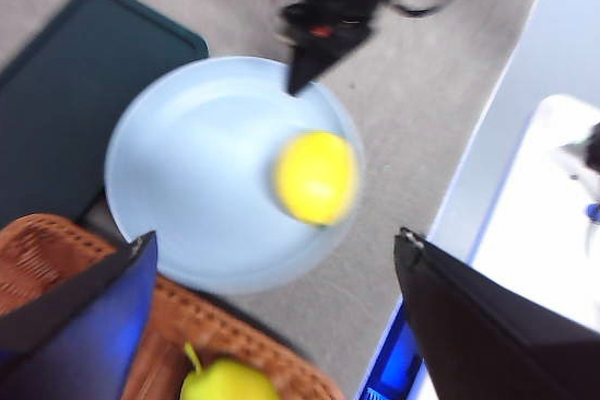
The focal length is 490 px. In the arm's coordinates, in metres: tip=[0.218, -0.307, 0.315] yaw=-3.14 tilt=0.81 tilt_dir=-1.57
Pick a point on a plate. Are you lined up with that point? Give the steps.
Plate: at (193, 178)
Going straight down, the gripper lands at: (279, 341)
Error right in the image ≈ -0.080 m
Error up in the image ≈ 0.141 m
Image right, in the arm's axes = (cos(yaw), sin(yaw)) = (cos(-3.14), sin(-3.14)) = (-1.000, -0.002)
Image up, in the arm's axes = (-sin(yaw), cos(yaw)) = (0.002, -1.000)
Move = error right × image right + error up × image up = -0.080 × (-1.000, -0.002) + 0.141 × (0.002, -1.000) = (0.080, -0.141) m
New position = tip + move = (0.218, -0.307) + (0.080, -0.141) = (0.298, -0.448) m
Length of the move = √(0.080² + (-0.141)²) = 0.162 m
Lined up (within 0.02 m)? 0.162 ≥ 0.02, so no
